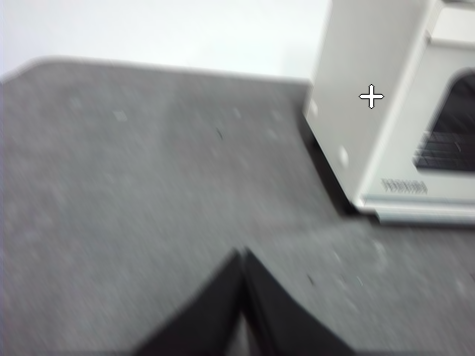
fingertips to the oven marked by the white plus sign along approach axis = 7.1 in.
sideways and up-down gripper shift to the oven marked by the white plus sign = Right: 4.1 in / up: 1.5 in.
